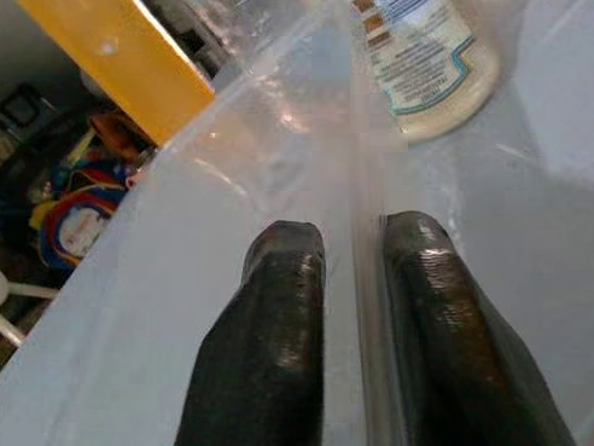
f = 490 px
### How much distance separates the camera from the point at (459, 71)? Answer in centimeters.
18.2 cm

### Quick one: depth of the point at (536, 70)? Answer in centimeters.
18.3 cm

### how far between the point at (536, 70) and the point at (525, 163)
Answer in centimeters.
5.1 cm

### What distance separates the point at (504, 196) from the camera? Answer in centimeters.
15.2 cm

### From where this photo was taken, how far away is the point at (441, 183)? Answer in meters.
0.176 m

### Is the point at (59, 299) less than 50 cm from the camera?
yes

